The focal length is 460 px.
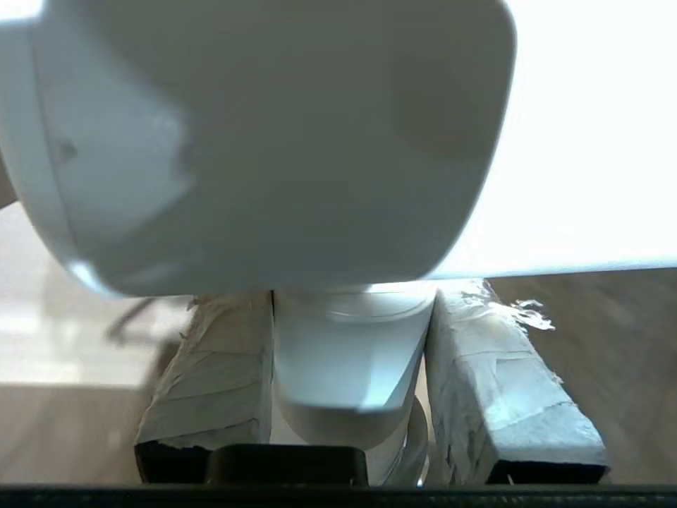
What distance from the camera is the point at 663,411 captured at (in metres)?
0.26

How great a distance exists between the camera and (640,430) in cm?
27.0

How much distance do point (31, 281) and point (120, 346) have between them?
3.07 inches

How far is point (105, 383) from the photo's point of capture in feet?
1.09

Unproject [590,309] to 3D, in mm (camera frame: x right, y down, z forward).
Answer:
(165, 36, 308)

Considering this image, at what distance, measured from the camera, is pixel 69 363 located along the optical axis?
32.0 cm

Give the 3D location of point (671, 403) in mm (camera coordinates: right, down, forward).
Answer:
(179, 81, 255)

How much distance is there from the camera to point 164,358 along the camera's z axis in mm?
353

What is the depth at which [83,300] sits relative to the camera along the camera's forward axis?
31.8 centimetres

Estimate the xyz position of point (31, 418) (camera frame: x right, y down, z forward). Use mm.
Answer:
(-226, 121, 312)

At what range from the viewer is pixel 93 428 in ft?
1.08

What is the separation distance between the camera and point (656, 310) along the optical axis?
10.50 inches

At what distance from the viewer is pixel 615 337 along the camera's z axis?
0.948ft
